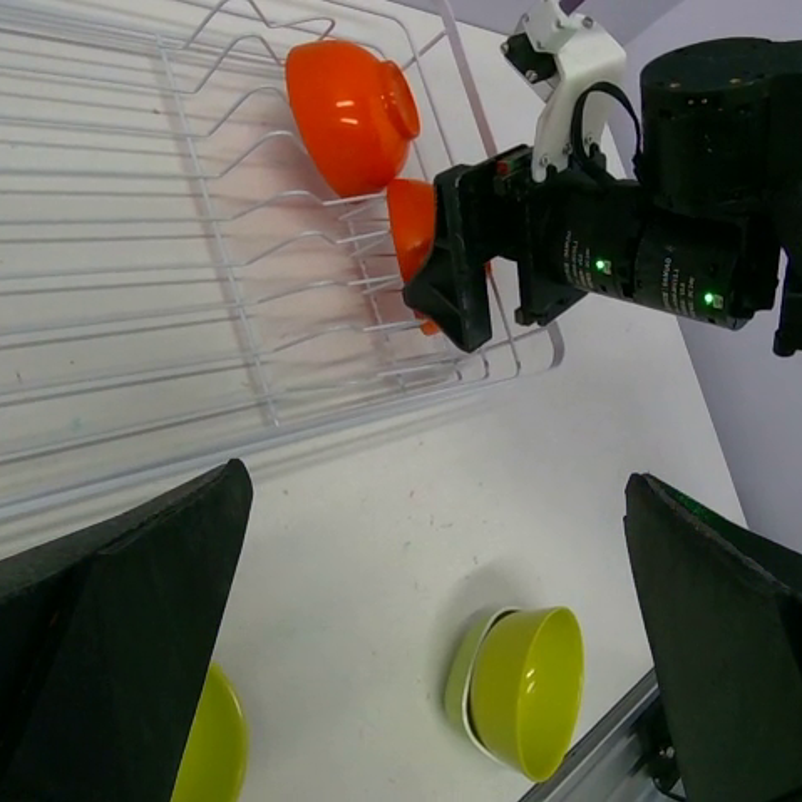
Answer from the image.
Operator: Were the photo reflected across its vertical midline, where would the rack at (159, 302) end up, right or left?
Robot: right
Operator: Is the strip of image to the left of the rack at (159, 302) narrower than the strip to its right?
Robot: yes
